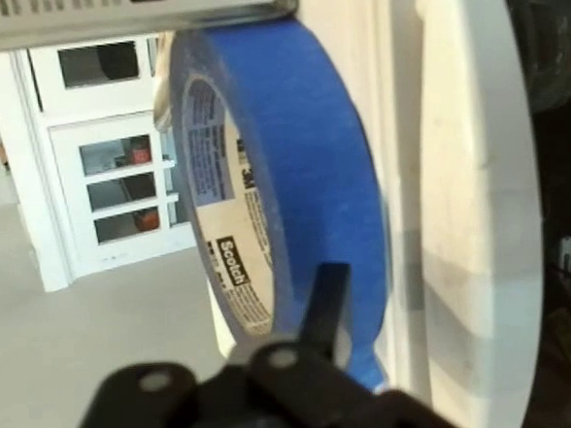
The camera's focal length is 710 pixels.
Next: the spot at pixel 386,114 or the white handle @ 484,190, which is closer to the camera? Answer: the white handle @ 484,190
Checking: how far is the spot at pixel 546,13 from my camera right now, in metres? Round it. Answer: around 0.22 metres
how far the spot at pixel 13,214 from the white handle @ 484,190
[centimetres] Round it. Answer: around 240 centimetres
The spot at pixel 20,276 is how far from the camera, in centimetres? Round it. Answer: around 218 centimetres
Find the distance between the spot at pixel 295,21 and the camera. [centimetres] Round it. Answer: around 19 centimetres
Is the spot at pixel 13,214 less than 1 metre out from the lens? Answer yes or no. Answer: no
